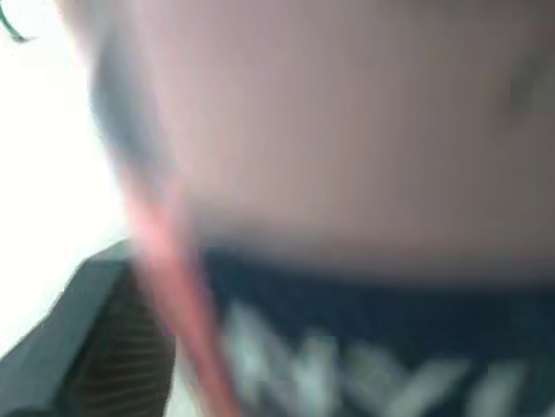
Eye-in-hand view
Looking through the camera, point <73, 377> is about 6.0 centimetres away.
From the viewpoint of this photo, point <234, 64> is 3.8 centimetres away.
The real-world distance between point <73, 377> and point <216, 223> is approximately 2.8 centimetres.
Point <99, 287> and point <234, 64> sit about 4.0 centimetres from each other.
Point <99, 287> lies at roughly 6.8 centimetres from the camera.
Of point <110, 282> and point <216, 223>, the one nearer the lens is point <216, 223>.
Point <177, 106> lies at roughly 4.4 centimetres from the camera.
